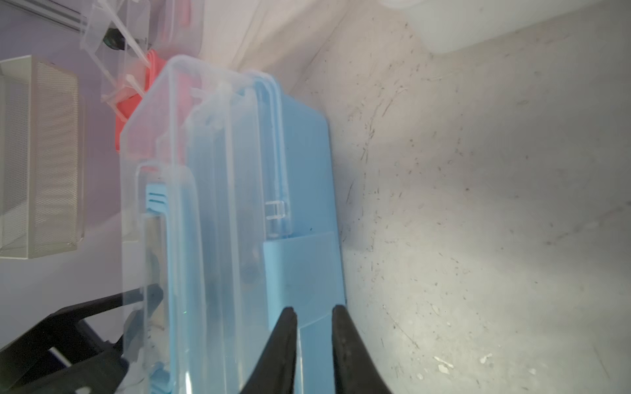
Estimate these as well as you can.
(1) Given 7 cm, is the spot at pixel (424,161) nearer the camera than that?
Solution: no
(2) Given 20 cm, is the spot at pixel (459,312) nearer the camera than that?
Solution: yes
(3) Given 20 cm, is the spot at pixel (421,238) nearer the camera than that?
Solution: yes
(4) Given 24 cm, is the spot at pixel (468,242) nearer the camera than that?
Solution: yes
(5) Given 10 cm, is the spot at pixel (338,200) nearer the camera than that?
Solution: no
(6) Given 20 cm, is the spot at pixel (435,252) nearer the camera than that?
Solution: yes
